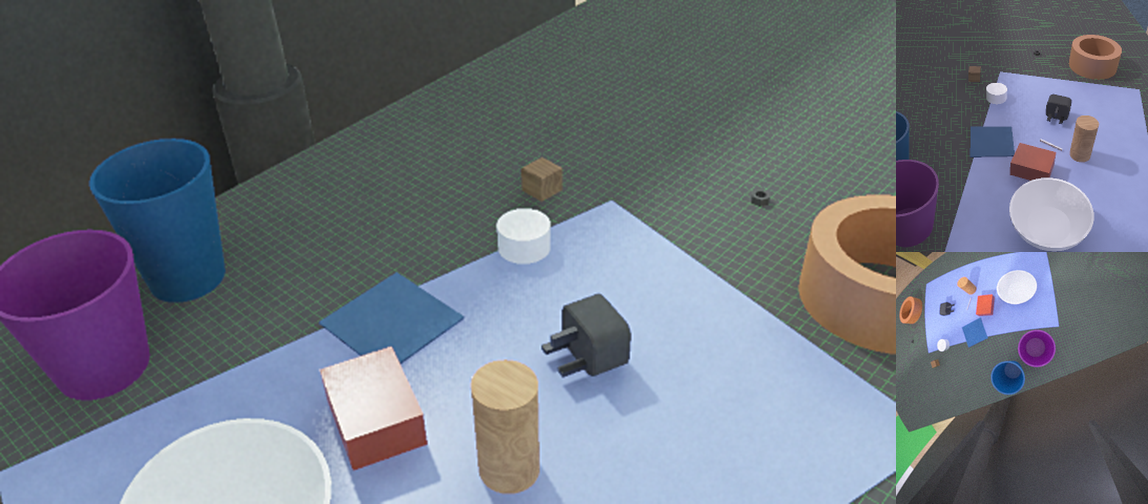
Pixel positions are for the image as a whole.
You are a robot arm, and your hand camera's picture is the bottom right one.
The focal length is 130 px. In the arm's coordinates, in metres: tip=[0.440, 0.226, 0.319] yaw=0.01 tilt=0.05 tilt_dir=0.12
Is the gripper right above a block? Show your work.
Block: at (985, 305)
Where the gripper would land: (1031, 364)
Offset right in the image ≈ -0.133 m
Offset up in the image ≈ 0.183 m
Image right, in the arm's axes = (cos(yaw), sin(yaw)) = (cos(0.01), sin(0.01)) = (1.000, 0.010)
Image up, in the arm's axes = (-sin(yaw), cos(yaw)) = (-0.010, 1.000)
Move = offset right × image right + offset up × image up = -0.133 × (1.000, 0.010) + 0.183 × (-0.010, 1.000) = (-0.135, 0.182) m
Goal = tip + move = (0.440, 0.226) + (-0.135, 0.182) = (0.305, 0.408) m
Distance to move = √((-0.135)² + 0.182²) = 0.227 m
Lined up (within 0.02 m)? 0.227 ≥ 0.02, so no
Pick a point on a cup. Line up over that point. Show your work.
Cup: at (1036, 348)
Where the gripper would land: (1031, 364)
Offset right in the image ≈ 0.015 m
Offset up in the image ≈ 0.050 m
Image right, in the arm's axes = (cos(yaw), sin(yaw)) = (cos(0.01), sin(0.01)) = (1.000, 0.010)
Image up, in the arm's axes = (-sin(yaw), cos(yaw)) = (-0.010, 1.000)
Move = offset right × image right + offset up × image up = 0.015 × (1.000, 0.010) + 0.050 × (-0.010, 1.000) = (0.014, 0.050) m
Goal = tip + move = (0.440, 0.226) + (0.014, 0.050) = (0.454, 0.276) m
Distance to move = √(0.014² + 0.050²) = 0.052 m
Lined up to begin with (within 0.02 m)? 0.052 ≥ 0.02, so no
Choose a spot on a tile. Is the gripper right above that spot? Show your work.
Tile: at (974, 332)
Where the gripper would land: (1031, 364)
Offset right in the image ≈ -0.177 m
Offset up in the image ≈ 0.107 m
Image right, in the arm's axes = (cos(yaw), sin(yaw)) = (cos(0.01), sin(0.01)) = (1.000, 0.010)
Image up, in the arm's axes = (-sin(yaw), cos(yaw)) = (-0.010, 1.000)
Move = offset right × image right + offset up × image up = -0.177 × (1.000, 0.010) + 0.107 × (-0.010, 1.000) = (-0.178, 0.105) m
Goal = tip + move = (0.440, 0.226) + (-0.178, 0.105) = (0.262, 0.331) m
Distance to move = √((-0.178)² + 0.105²) = 0.207 m
Lined up (within 0.02 m)? 0.207 ≥ 0.02, so no
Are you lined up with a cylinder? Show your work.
Cylinder: at (943, 345)
Where the gripper would land: (1031, 364)
Offset right in the image ≈ -0.290 m
Offset up in the image ≈ 0.079 m
Image right, in the arm's axes = (cos(yaw), sin(yaw)) = (cos(0.01), sin(0.01)) = (1.000, 0.010)
Image up, in the arm's axes = (-sin(yaw), cos(yaw)) = (-0.010, 1.000)
Move = offset right × image right + offset up × image up = -0.290 × (1.000, 0.010) + 0.079 × (-0.010, 1.000) = (-0.291, 0.076) m
Goal = tip + move = (0.440, 0.226) + (-0.291, 0.076) = (0.149, 0.302) m
Distance to move = √((-0.291)² + 0.076²) = 0.301 m
Lined up (within 0.02 m)? 0.301 ≥ 0.02, so no
